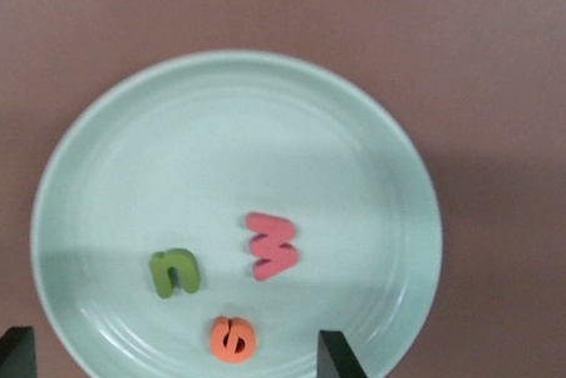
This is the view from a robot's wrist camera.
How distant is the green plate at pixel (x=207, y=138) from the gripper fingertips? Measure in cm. About 10.6 cm
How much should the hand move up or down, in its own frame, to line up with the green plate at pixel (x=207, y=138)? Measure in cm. Up by 6.3 cm
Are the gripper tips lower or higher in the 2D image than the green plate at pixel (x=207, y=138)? Lower
